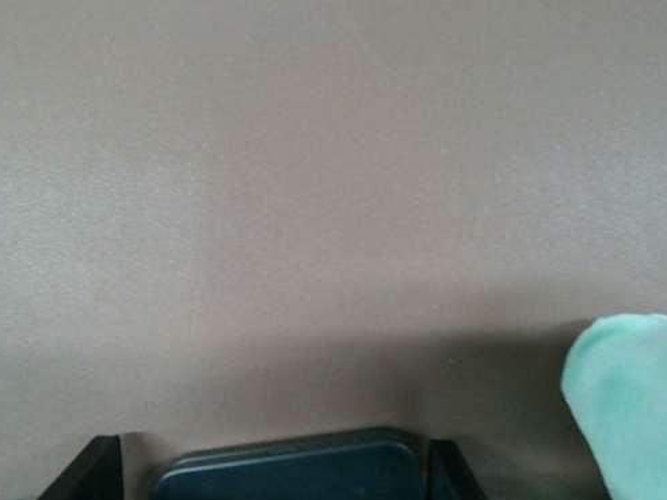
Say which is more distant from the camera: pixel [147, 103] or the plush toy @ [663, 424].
pixel [147, 103]
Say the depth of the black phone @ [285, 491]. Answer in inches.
5.5
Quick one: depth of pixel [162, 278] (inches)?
5.9
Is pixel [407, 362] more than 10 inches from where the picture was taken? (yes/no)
no
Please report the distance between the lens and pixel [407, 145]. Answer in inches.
6.2
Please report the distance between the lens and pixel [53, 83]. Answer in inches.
6.1
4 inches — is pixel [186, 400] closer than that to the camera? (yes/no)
no
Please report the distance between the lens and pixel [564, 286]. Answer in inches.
6.1
